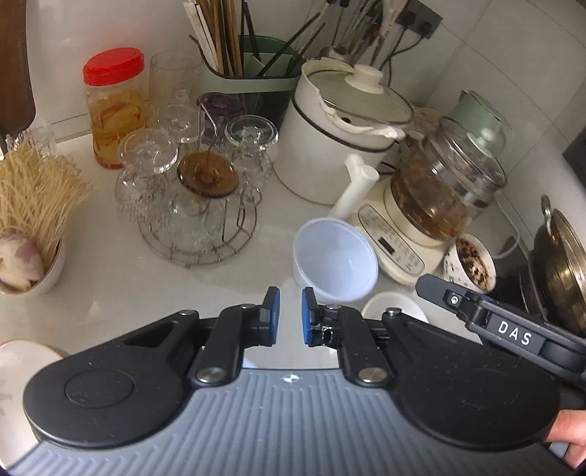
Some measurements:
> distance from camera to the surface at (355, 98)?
Around 0.320 m
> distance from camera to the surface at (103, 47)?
Around 0.262 m
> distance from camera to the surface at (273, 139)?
Around 0.295 m
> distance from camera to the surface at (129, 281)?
Around 0.281 m
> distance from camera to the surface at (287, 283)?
Around 0.352 m
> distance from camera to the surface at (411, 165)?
Around 0.383 m
